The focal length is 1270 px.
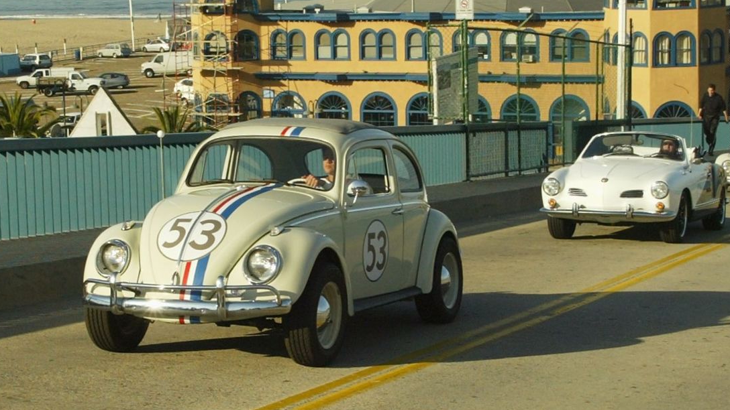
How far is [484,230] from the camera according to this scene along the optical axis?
730 inches

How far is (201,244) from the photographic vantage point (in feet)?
27.3

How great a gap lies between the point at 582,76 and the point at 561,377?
22.3 metres

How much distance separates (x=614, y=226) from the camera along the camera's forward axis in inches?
740

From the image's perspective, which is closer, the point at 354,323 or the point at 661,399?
the point at 661,399

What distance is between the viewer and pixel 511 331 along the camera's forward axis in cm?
1014

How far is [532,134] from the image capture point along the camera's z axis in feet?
83.6

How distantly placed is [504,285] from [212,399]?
572cm

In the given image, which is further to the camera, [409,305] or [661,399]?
[409,305]

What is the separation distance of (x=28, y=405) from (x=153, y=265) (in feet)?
4.26

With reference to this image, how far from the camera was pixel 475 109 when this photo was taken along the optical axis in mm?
24046

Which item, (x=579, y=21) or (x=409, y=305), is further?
(x=579, y=21)

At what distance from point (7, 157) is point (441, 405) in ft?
25.0

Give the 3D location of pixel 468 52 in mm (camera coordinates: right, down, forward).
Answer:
(1964, -2892, 24107)

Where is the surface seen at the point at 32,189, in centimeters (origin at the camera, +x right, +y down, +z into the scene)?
(-364, -17, 1392)

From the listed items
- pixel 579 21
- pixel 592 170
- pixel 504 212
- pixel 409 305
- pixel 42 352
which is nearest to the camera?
pixel 42 352

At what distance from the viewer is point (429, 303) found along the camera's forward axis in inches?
406

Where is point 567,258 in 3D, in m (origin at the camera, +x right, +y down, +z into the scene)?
(2.40, 0.63, 15.12)

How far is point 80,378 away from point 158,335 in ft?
5.45

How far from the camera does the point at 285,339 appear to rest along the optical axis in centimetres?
840

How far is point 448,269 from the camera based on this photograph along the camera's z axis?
10.7m

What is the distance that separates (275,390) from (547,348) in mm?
2473

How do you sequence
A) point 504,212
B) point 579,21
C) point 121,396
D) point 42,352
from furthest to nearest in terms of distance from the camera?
point 579,21 → point 504,212 → point 42,352 → point 121,396
